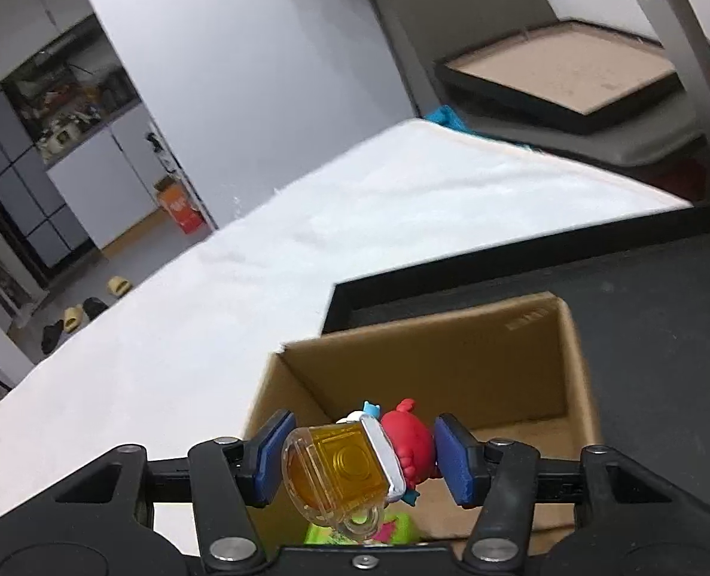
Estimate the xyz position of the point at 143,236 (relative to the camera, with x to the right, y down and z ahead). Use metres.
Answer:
(-1.255, -0.320, 2.438)

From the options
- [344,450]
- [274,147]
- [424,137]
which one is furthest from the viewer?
[274,147]

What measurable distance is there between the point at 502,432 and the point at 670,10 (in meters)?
0.382

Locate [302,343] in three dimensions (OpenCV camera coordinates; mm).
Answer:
(-27, 28, 227)

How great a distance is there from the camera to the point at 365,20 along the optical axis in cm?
143.9

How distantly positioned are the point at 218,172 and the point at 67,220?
6.385 feet

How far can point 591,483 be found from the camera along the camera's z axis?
7.1cm

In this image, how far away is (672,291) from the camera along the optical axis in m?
0.260

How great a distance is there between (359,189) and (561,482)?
53.7 centimetres

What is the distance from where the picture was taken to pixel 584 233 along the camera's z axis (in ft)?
0.994

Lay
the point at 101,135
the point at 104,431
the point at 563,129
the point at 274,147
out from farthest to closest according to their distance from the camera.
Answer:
the point at 101,135, the point at 274,147, the point at 563,129, the point at 104,431

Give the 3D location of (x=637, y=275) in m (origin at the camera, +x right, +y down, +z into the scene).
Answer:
(0.208, -0.012, 0.283)

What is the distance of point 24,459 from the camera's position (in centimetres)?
43.9

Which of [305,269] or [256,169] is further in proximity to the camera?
[256,169]

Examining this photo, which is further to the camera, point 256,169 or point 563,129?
point 256,169

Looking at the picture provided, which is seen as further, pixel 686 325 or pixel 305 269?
pixel 305 269

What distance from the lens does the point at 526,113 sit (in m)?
0.589

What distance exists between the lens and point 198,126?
4.574ft

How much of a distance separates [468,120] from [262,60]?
983 millimetres

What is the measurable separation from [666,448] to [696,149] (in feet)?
1.664

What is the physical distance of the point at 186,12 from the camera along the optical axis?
3.938ft

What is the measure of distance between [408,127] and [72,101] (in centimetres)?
265.0

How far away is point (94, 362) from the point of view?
1.787ft
